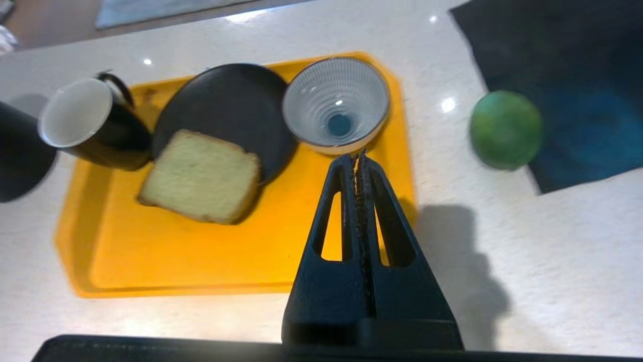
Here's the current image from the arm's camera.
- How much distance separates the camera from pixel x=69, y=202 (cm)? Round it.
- 40 centimeters or so.
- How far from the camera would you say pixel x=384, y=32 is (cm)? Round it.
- Pixel x=384, y=32 sits about 43 centimeters away.
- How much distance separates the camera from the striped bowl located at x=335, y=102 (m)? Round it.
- 0.37 meters, roughly.
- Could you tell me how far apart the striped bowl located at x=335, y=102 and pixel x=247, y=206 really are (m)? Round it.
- It's about 0.15 meters.
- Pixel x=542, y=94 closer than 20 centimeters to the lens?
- no
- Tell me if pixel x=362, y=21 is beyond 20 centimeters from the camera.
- yes
